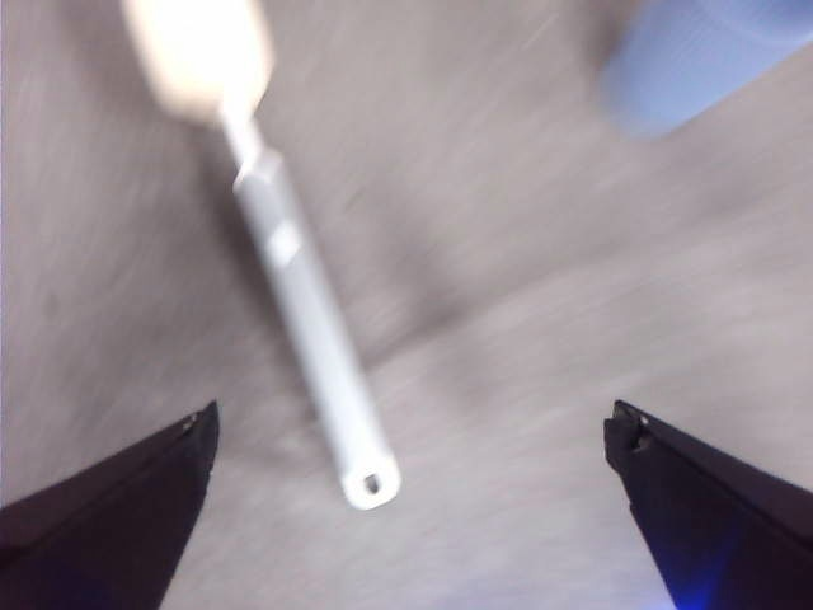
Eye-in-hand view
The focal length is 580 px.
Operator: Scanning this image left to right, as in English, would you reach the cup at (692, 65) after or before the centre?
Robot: after
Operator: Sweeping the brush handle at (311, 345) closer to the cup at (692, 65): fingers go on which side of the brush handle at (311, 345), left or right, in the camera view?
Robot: left
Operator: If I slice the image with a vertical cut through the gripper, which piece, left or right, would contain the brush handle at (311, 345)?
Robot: left
